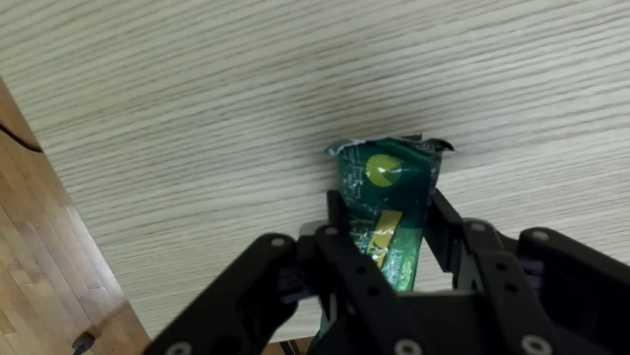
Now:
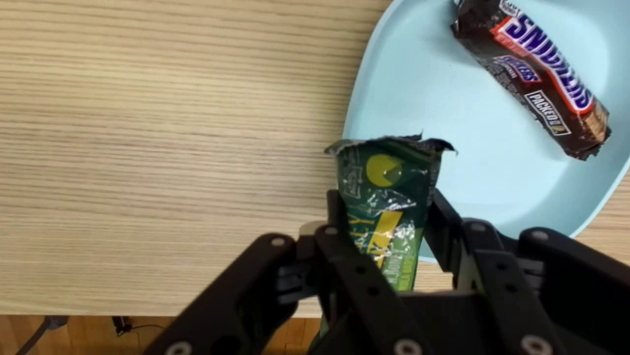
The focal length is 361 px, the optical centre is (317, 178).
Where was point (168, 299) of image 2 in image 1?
hidden
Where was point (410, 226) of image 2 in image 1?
moved
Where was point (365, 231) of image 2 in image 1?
moved
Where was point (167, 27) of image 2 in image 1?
out of view
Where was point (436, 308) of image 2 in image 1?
on the gripper
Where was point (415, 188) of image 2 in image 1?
moved
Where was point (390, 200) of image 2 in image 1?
moved
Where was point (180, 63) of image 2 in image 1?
out of view
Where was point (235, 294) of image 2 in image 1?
on the gripper
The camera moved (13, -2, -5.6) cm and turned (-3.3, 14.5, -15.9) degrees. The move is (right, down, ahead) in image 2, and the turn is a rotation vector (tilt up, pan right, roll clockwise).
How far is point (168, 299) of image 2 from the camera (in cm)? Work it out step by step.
In image 1: hidden, so can't triangulate
Depth ~ 29.0 cm
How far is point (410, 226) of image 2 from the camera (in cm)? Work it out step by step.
In image 1: it moved, so can't triangulate
Depth ~ 14.3 cm
